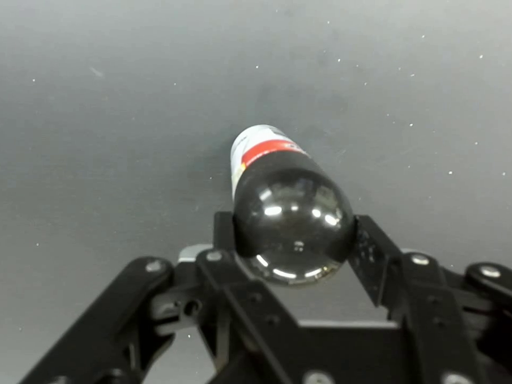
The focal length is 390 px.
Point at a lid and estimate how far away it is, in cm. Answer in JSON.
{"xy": [294, 216], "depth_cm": 15.0}
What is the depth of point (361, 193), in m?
0.345
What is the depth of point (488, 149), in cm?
33.2
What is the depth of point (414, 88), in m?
0.319
